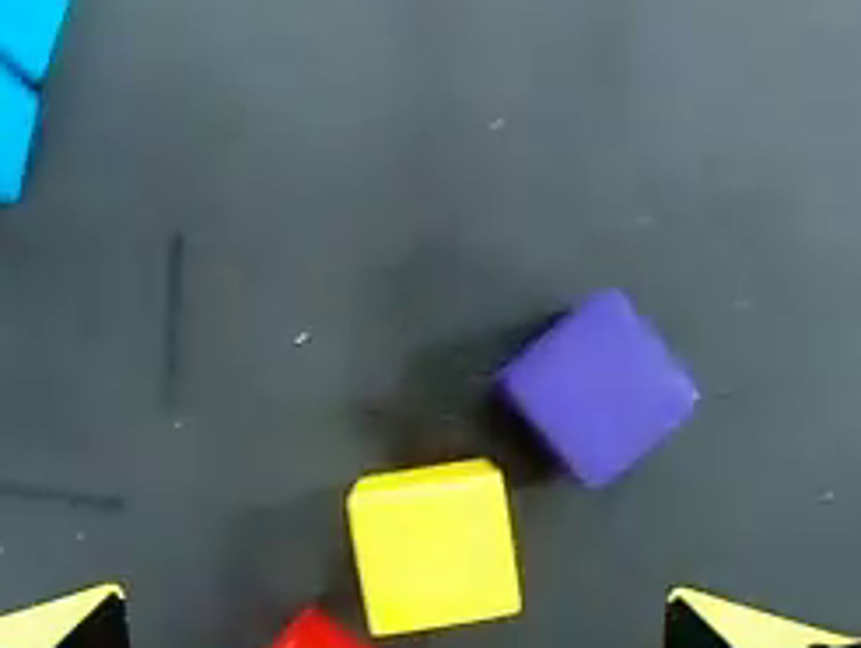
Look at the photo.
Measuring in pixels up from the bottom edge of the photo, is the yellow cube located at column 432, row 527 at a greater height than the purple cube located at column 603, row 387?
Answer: no
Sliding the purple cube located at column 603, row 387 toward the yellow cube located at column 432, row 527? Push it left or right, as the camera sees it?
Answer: left
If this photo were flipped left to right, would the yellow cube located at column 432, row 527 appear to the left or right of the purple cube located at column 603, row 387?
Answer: right
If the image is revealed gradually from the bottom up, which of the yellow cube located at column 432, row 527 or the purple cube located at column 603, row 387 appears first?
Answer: the yellow cube
